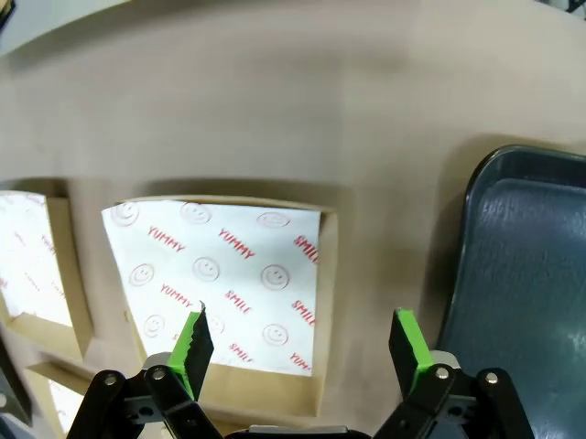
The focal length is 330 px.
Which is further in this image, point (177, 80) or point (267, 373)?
point (267, 373)

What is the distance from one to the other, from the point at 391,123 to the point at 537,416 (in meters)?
0.282

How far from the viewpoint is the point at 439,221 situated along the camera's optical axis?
0.591 ft

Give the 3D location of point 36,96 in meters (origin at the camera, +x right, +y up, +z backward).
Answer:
(-0.213, 0.107, -0.195)

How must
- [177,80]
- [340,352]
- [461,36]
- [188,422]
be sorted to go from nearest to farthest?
[188,422] → [461,36] → [177,80] → [340,352]

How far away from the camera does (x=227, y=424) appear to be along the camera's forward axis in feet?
0.815

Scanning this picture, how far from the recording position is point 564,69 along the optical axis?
0.140 m

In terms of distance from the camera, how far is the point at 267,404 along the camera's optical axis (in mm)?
232

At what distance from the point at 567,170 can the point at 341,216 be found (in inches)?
5.51

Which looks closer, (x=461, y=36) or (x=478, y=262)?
(x=461, y=36)

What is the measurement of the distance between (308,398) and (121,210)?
7.18 inches

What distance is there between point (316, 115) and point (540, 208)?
148 millimetres

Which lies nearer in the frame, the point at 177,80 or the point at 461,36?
the point at 461,36

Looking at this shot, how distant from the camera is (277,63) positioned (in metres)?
0.168

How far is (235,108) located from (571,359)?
311 millimetres

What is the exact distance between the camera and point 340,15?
0.155m

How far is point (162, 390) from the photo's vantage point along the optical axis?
0.266 feet

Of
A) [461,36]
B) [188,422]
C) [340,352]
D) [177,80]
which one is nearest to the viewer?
[188,422]

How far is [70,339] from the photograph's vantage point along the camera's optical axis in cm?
23.7

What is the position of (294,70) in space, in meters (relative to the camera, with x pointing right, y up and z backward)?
(-0.002, 0.085, -0.168)

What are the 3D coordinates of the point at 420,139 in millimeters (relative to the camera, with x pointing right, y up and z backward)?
(67, 48, -169)

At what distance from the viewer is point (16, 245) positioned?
23.6cm
